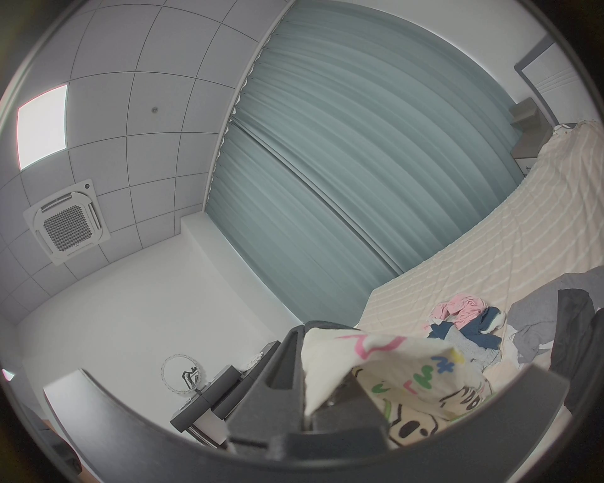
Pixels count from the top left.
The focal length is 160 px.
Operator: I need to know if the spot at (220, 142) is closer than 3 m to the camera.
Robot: Yes
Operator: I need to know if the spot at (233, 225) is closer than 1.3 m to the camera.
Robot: No
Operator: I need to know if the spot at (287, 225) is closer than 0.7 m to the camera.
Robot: No
